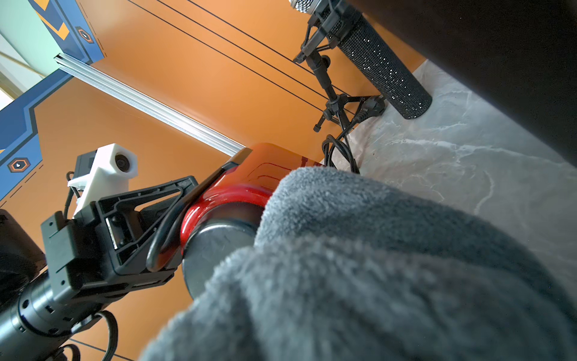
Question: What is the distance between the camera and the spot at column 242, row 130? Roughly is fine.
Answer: 68cm

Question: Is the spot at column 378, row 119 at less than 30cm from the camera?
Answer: no

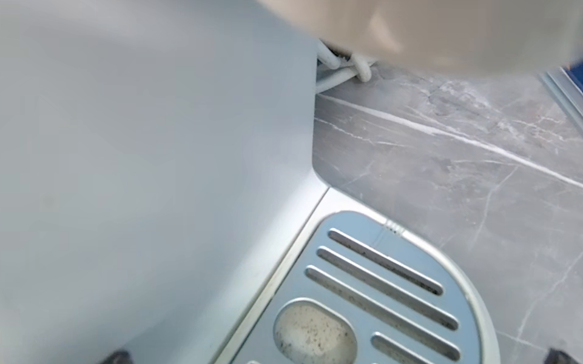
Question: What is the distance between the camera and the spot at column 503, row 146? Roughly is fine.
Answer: 22cm

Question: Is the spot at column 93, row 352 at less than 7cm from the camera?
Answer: no

